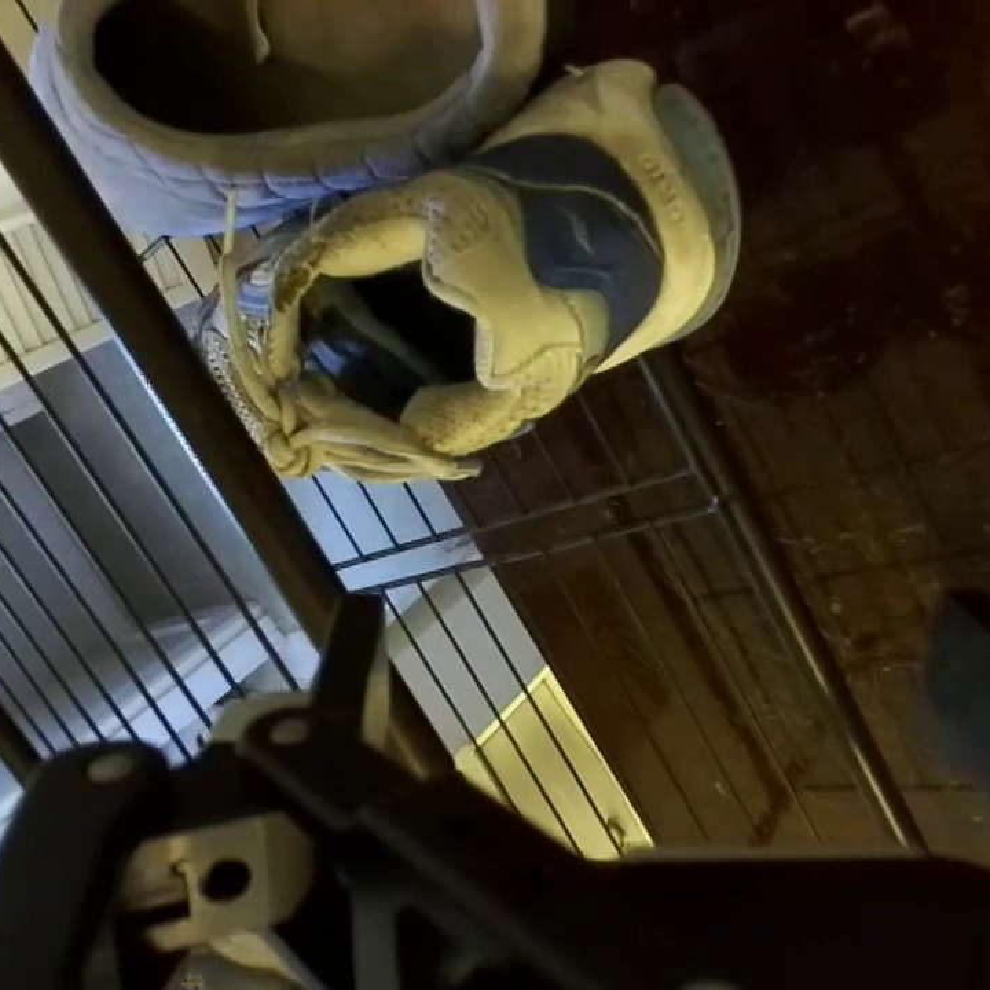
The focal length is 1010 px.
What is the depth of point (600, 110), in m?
0.28
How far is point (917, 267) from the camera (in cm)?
42.8
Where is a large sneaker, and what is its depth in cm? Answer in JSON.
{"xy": [414, 321], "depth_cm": 33.6}
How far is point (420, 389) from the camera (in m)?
0.32
